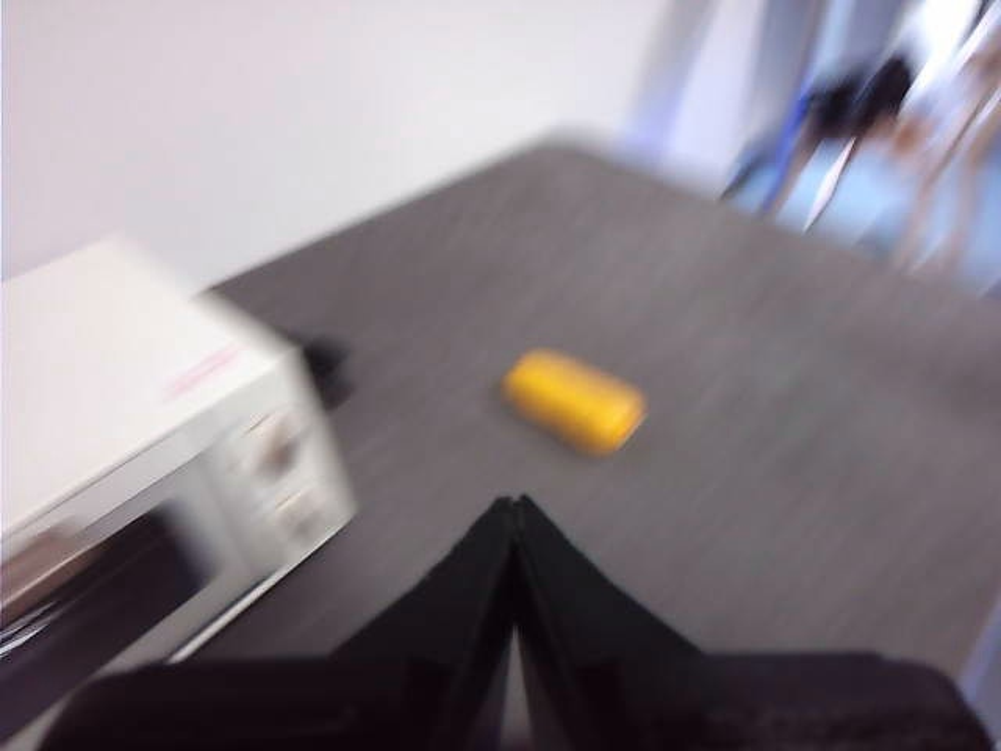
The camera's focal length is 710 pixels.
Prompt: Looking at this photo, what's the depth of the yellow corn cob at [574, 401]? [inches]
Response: ~24.6 in

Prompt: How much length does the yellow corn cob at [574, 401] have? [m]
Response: ~0.135 m

